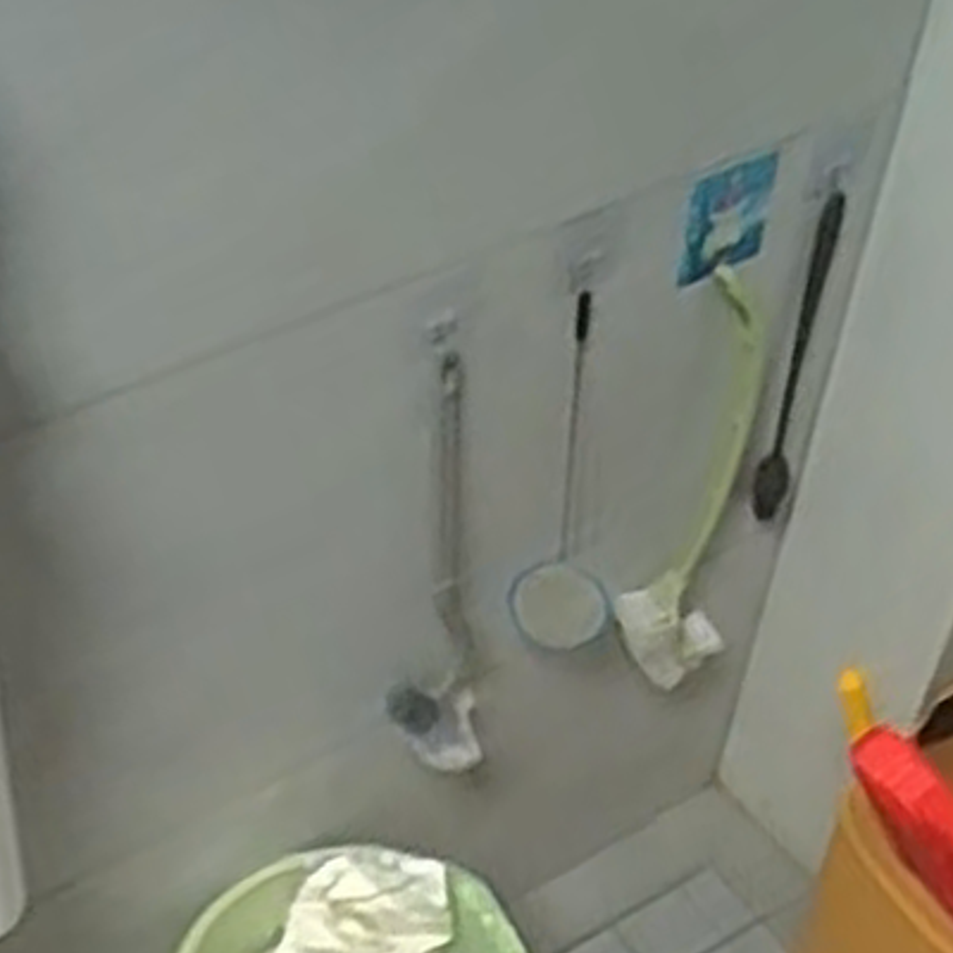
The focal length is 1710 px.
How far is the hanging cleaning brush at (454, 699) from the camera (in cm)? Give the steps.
Edges: (430, 327), (451, 775)
Physical span across the view ≈ 29.3 cm
Apparent span = √((451 − 430)² + (775 − 327)²) = 448 px
Depth = focal length × physical span / apparent span = 1710 × 29.3 / 448 = 111.8 cm
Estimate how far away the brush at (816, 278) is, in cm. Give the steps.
Edges: (832, 184), (763, 525)
Physical span across the view ≈ 25.3 cm
Apparent span = √((832 − 763)² + (525 − 184)²) = 348 px
Depth = focal length × physical span / apparent span = 1710 × 25.3 / 348 = 124.3 cm
